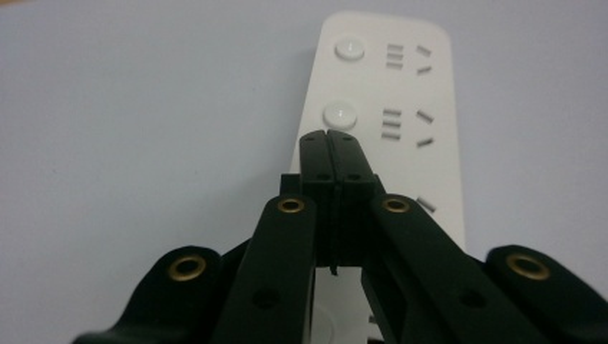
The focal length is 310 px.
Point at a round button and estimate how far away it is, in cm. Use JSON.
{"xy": [339, 112], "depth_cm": 13.8}
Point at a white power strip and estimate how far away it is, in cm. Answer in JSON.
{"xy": [380, 93], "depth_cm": 14.5}
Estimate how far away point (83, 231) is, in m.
0.142
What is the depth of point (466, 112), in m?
0.179
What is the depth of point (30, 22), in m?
0.216
